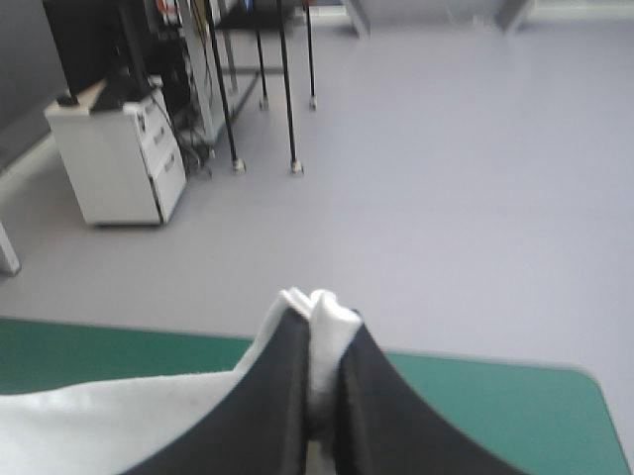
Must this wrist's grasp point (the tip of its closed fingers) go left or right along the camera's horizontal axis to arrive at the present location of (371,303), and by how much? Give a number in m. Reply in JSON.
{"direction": "right", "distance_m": 0.205}

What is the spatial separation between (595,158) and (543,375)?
2.207 metres

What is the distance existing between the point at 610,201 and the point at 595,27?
8.650 feet

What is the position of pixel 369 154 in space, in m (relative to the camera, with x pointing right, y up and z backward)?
(0.303, 0.336, -2.744)

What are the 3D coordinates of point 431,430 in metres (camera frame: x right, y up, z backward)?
(0.016, -0.031, -0.070)

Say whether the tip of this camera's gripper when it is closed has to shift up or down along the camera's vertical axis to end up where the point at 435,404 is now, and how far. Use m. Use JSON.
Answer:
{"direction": "down", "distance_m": 0.232}

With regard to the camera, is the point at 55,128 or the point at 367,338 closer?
the point at 367,338

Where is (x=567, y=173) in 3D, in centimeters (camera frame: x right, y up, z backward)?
(125.0, 20.4, -245.6)

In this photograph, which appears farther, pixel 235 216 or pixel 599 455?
pixel 235 216

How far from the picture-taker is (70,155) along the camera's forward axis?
7.243 feet

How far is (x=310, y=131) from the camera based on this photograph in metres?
3.034

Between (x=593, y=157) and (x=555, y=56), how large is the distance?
150.9cm

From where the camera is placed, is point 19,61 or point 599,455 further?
point 19,61

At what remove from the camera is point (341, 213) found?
230.8cm

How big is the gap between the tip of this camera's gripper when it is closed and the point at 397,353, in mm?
677

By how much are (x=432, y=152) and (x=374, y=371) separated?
2719mm

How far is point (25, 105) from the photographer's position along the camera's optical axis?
3108 millimetres

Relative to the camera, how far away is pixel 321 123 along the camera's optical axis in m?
3.110

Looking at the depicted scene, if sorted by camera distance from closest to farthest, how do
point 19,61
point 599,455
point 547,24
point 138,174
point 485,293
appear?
point 599,455
point 485,293
point 138,174
point 19,61
point 547,24

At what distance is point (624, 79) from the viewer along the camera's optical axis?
10.822 feet

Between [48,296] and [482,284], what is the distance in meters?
1.729

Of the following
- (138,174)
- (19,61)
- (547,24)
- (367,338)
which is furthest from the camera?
(547,24)

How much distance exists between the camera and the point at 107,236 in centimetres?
233.7

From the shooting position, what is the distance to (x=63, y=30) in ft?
5.800

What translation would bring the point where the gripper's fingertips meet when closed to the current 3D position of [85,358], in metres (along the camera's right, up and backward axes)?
(-0.367, -0.198, -0.663)

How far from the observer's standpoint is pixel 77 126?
6.939 feet

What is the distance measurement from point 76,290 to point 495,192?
192.2cm
